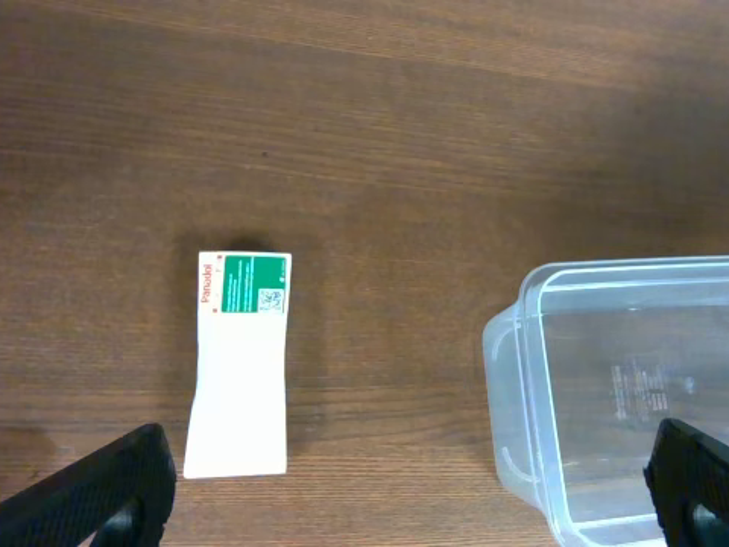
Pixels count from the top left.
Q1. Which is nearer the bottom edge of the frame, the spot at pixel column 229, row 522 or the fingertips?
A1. The spot at pixel column 229, row 522.

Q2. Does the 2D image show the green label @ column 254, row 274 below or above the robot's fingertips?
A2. Above.

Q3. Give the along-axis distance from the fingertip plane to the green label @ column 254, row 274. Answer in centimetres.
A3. 17.8 cm.

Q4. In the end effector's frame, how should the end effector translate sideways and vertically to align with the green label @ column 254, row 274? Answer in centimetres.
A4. Left by 9.0 cm, down by 5.0 cm.

